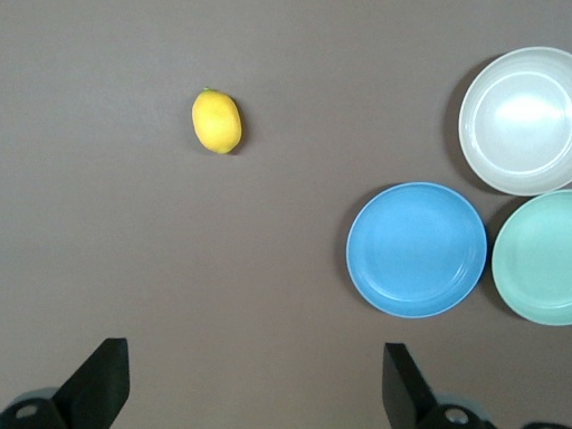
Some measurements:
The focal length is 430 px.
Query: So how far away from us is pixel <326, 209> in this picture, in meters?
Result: 0.635 m
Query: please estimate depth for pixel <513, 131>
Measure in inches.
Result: 23.5 in
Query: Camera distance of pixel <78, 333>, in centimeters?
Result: 68.6 cm
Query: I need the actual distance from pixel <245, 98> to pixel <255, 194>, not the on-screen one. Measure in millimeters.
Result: 138 mm
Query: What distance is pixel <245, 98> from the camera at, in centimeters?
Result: 61.1 cm
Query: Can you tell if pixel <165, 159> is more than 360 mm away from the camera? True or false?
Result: true
